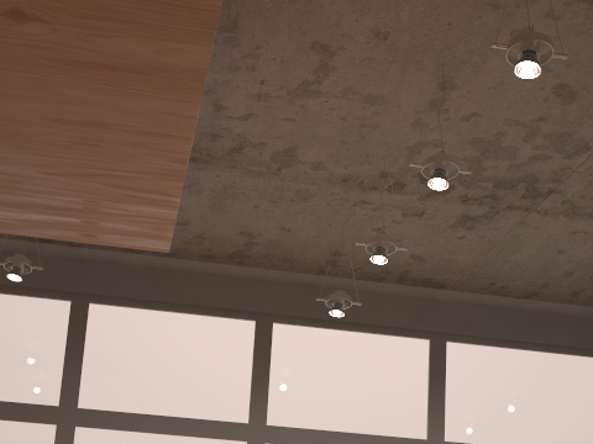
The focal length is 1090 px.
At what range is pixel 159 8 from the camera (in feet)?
7.77

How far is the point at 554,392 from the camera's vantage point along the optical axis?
6.28 meters

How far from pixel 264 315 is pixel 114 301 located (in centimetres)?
84

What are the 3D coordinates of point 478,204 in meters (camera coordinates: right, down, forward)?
(0.86, -0.08, 5.19)

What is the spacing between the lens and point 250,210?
5.44m

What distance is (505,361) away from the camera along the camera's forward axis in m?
6.30

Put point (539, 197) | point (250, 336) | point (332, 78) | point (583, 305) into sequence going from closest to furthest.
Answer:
1. point (332, 78)
2. point (539, 197)
3. point (250, 336)
4. point (583, 305)

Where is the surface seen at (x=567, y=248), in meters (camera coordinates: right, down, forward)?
(1.41, 0.14, 5.66)

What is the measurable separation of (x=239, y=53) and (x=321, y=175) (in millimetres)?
1078

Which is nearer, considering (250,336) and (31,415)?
(31,415)

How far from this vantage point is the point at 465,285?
631cm

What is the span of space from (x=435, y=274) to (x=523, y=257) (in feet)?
1.81

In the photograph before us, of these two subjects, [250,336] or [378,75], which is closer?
[378,75]

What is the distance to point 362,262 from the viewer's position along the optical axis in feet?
19.8

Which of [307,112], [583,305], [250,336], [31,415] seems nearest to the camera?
[307,112]

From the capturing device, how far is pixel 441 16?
375 cm

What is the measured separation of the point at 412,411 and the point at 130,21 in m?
4.09

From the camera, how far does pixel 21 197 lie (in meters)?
3.39

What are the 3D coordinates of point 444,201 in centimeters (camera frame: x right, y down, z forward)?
(70, -9, 519)

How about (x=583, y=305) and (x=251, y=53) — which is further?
(x=583, y=305)

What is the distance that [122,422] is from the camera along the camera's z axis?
18.9 ft

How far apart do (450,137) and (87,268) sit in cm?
236

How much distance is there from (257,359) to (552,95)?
2.51 metres
